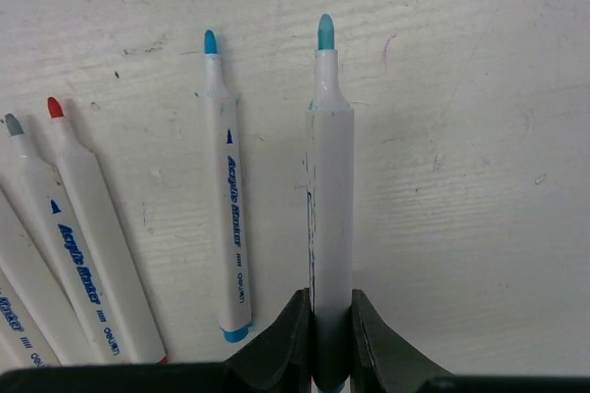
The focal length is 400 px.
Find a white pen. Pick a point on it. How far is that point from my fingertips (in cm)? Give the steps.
Where the fingertips would meet: at (330, 286), depth ≈ 14.9 cm
White pen: at (230, 287), depth ≈ 15.4 cm
Ahead = object depth − fingertip depth = 15.4 − 14.9 = 0.5 cm
Right of the fingertips ≈ -3.9 cm
Down from the fingertips ≈ 0.1 cm
Straight-line distance = √(ahead² + right² + down²) = √(0.5² + (-3.9)² + 0.1²) = 3.9 cm
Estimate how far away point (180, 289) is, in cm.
16.2
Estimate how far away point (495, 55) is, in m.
0.137
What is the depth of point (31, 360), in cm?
16.2
